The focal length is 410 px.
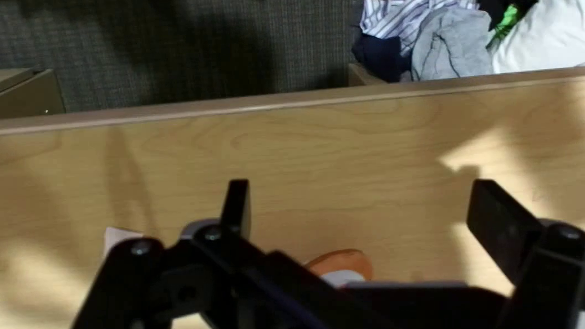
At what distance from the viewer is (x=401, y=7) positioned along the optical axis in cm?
91.6

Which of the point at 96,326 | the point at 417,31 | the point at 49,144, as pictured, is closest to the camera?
the point at 96,326

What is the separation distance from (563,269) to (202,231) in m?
0.090

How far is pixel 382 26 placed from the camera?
0.940 m

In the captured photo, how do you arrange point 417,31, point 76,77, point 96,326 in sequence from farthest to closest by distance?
1. point 76,77
2. point 417,31
3. point 96,326

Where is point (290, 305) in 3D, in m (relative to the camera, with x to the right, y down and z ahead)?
(0.000, 0.028, 0.082)

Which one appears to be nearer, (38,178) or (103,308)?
(103,308)

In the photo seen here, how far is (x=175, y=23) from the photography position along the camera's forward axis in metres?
0.953

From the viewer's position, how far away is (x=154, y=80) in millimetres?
1008

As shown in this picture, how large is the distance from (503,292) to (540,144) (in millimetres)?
127

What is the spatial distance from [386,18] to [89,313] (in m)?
0.965

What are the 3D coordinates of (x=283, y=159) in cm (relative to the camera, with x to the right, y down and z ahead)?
(-0.6, -0.3, 26.5)

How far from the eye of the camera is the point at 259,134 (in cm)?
25.6

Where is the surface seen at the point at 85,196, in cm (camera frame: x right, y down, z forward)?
(-13.7, 2.1, 26.7)

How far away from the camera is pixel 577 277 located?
0.302 ft

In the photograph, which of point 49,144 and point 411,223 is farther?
point 411,223

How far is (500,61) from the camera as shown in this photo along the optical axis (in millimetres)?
801

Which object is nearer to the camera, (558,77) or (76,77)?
(558,77)

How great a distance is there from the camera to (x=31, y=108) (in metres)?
0.895

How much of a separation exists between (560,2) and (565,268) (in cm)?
83.1

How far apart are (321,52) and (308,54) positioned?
32 mm

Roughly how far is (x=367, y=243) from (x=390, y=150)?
74mm

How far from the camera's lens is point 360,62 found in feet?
3.326
